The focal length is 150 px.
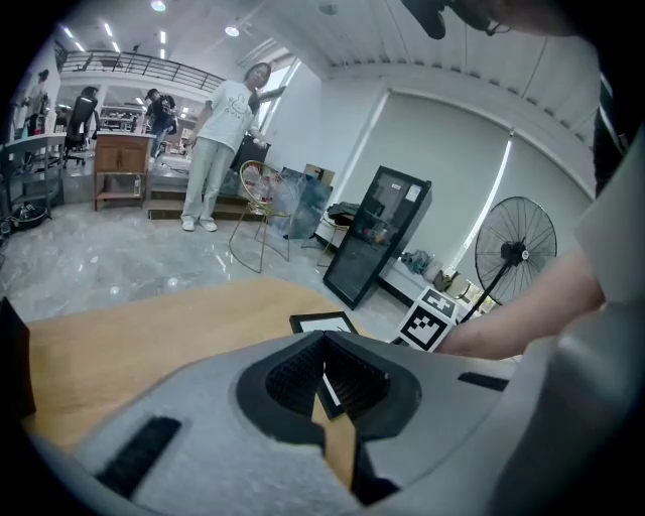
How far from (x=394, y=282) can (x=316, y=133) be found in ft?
8.501

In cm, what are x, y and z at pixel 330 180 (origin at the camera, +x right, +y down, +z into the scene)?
(11.0, -108.7, 206.1)

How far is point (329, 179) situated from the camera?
2067 mm

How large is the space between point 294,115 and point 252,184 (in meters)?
1.833

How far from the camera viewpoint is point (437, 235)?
1.570 meters

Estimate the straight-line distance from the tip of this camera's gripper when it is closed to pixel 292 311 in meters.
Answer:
0.261

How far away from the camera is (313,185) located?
174.5 centimetres

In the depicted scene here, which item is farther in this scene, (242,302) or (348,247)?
(348,247)

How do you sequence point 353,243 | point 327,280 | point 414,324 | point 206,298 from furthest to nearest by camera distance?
point 327,280
point 353,243
point 206,298
point 414,324

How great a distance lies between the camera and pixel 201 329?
8.44 inches

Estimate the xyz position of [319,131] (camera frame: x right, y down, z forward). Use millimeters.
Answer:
(-40, -2063, 2103)

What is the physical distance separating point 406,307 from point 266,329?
1810 mm

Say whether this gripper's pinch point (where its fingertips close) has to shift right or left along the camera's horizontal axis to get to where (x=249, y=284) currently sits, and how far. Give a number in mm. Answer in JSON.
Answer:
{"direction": "left", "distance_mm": 194}

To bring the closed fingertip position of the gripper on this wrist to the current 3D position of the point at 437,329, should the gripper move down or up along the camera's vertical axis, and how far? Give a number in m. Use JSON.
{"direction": "down", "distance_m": 0.050}

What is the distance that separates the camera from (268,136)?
9.448ft

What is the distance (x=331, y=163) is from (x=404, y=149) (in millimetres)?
1053

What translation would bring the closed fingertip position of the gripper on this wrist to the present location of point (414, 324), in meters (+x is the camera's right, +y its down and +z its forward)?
(0.130, 0.048, 0.087)

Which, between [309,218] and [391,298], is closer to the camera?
[391,298]

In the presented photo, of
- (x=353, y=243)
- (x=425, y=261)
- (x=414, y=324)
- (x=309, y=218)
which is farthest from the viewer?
(x=309, y=218)

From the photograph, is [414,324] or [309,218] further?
[309,218]

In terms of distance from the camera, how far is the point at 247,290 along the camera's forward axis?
1.135 ft

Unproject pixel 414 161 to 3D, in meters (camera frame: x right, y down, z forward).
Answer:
(1.180, -1.211, 1.590)

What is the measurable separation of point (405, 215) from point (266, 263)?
115.1 centimetres

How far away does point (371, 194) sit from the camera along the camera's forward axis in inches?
41.04

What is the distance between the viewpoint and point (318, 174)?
2053 mm

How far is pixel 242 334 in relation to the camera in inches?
9.75

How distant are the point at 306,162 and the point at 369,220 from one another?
6.257 ft
